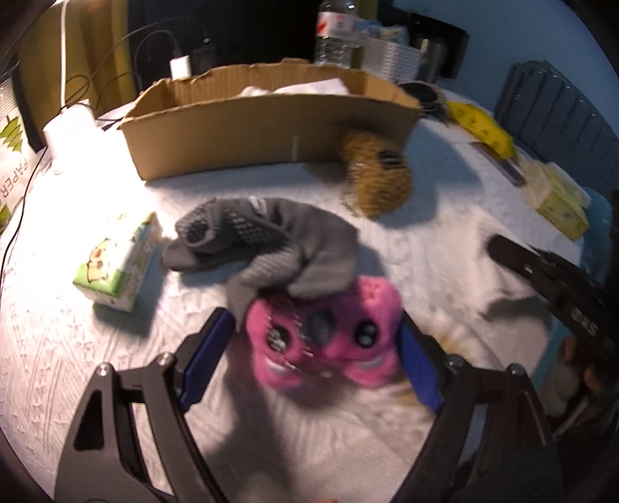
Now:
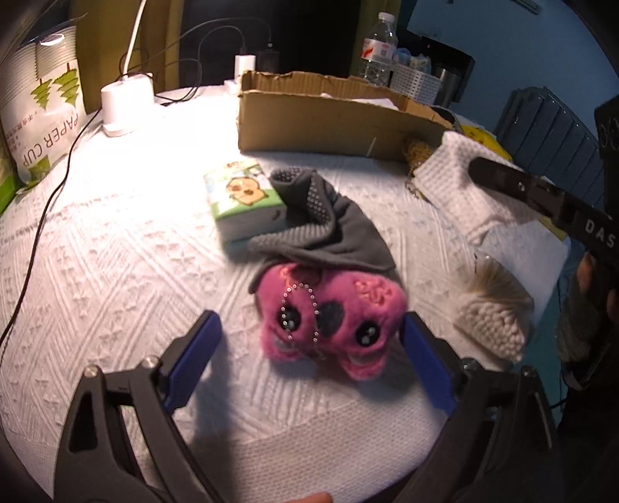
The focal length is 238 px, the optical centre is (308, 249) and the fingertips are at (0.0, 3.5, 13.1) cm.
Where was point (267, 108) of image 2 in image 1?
[157, 131]
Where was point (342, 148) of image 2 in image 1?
[260, 157]
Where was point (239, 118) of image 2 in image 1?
[129, 149]
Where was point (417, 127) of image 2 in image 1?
[357, 112]
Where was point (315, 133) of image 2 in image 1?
[226, 144]
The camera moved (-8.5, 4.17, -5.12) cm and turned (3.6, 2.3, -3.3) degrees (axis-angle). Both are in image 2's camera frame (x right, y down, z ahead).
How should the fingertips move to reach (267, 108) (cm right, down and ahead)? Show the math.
Same point in image 1: (157, 131)
Lens distortion: too large to triangulate
Depth by eye ≈ 18.6 cm
Right of the camera ≈ -3.7 cm
Down from the camera ≈ -12.7 cm
From the fingertips = (right, down, depth) − fingertips = (-3.7, -12.7, 18.6) − (0.0, 3.5, 13.1) = (-3.7, -16.2, 5.5) cm
Would the fingertips close on that exact spot? no
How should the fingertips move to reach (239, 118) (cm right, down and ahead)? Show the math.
Same point in image 1: (129, 149)
Lens distortion: too large to triangulate
Depth by eye ≈ 19.4 cm
Right of the camera ≈ -6.5 cm
Down from the camera ≈ -12.4 cm
From the fingertips = (right, down, depth) − fingertips = (-6.5, -12.4, 19.4) − (0.0, 3.5, 13.1) = (-6.5, -15.9, 6.3) cm
Would the fingertips close on that exact spot? no
